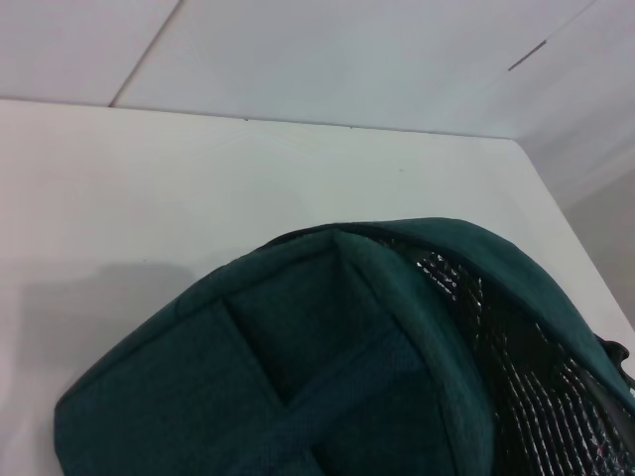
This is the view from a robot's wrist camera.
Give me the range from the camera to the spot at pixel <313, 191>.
47.9 centimeters

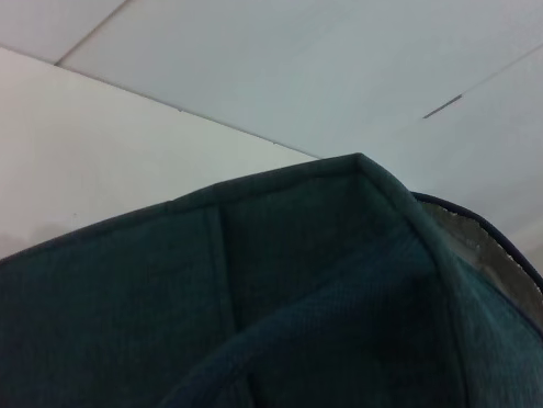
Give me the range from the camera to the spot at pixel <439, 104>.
66.8 centimeters

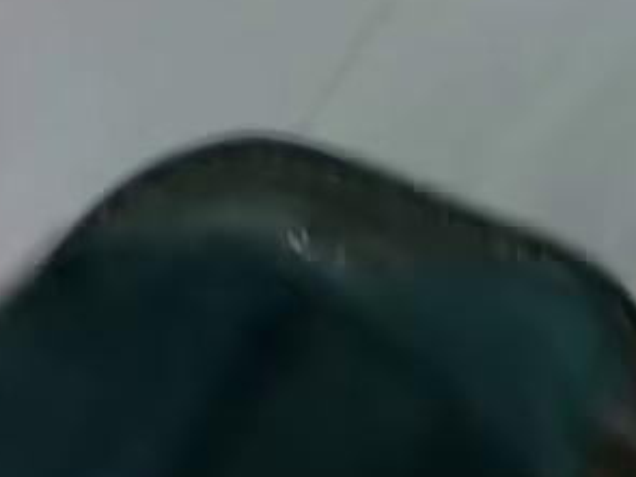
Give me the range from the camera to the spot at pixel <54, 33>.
56.4 centimeters

